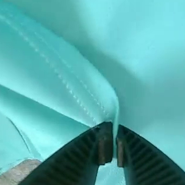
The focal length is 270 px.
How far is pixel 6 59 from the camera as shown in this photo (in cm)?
12.7

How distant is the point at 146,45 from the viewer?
122 mm

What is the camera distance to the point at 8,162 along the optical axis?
0.167 metres

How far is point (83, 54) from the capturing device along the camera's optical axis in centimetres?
12.6

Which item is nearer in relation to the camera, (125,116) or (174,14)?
(174,14)

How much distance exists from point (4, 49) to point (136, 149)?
7.2cm

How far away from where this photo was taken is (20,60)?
0.416 feet

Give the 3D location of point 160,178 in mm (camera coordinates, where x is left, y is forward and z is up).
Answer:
(-24, 93, -31)

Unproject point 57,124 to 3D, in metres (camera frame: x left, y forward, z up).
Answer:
(0.018, 0.142, -0.016)

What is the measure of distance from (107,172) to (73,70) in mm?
63

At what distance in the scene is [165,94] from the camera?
5.25 inches

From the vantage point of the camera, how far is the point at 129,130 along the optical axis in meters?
0.125

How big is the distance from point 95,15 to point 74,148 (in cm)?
5.9

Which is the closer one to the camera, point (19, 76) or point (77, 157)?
point (77, 157)

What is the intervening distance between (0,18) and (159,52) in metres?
0.072

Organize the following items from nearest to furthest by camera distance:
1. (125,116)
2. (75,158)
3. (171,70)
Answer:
(75,158), (171,70), (125,116)

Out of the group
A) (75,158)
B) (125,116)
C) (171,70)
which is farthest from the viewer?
(125,116)

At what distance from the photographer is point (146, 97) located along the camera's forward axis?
13.7cm

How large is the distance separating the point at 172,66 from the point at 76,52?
1.81 inches

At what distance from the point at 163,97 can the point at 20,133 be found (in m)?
0.081

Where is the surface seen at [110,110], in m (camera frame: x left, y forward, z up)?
(-0.009, 0.134, -0.009)

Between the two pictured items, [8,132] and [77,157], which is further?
[8,132]

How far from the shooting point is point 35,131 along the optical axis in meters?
0.146
